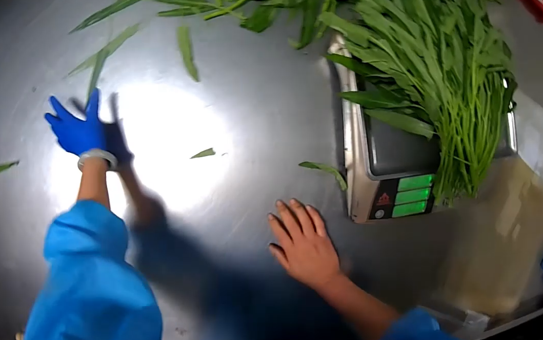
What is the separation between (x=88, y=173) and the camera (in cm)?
43.5

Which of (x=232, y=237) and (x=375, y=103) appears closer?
(x=375, y=103)

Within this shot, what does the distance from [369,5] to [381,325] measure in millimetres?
501

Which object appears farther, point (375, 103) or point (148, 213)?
point (148, 213)

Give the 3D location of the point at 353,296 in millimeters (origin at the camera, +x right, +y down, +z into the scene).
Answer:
(137, 205, 477)

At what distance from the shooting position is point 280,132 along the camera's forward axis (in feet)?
1.806

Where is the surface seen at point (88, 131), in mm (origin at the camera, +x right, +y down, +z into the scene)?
(-303, -69, 459)

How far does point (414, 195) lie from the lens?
0.523m

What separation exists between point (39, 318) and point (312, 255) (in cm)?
42.9

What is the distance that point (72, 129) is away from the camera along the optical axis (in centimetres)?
46.5

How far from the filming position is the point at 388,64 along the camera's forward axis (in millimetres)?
404

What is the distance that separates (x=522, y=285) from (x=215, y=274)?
0.784 m

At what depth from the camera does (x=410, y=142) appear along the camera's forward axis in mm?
452

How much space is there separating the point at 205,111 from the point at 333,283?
14.60 inches

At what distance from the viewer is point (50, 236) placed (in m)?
0.345

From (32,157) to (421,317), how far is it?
0.755 m

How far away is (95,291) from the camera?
0.307 m

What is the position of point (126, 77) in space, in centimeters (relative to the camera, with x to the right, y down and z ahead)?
(-27.1, -17.9, 53.2)

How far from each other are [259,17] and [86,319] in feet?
1.778

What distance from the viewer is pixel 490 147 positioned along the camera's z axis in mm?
409
